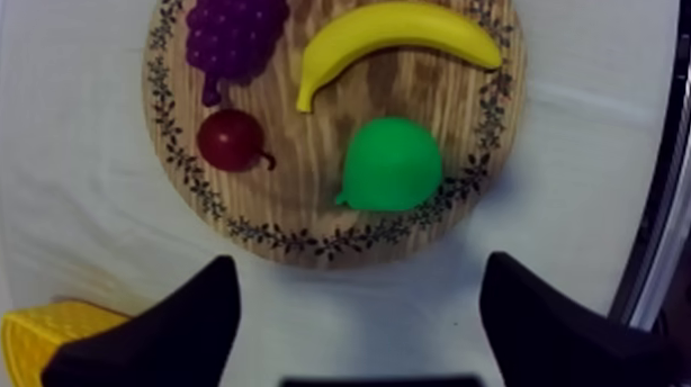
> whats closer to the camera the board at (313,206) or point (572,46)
Point (572,46).
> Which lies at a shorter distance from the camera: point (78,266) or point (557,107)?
Point (557,107).
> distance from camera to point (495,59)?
0.298 m.
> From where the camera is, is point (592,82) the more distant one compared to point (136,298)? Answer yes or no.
No.
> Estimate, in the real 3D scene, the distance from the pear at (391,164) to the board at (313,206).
0.099 m.
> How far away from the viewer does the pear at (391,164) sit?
0.307 m.
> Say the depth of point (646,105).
0.300 m.
